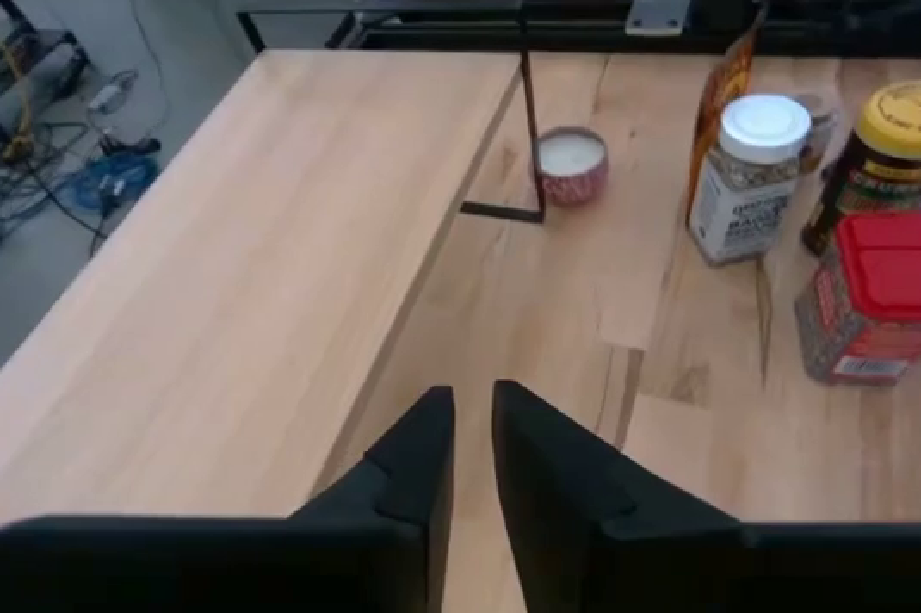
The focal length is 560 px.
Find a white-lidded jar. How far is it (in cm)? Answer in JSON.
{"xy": [751, 162], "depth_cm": 31.2}
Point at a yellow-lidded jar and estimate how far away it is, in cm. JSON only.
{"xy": [914, 123], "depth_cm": 28.5}
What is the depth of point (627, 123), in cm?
48.4
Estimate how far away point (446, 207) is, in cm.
27.4
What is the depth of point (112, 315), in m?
0.29
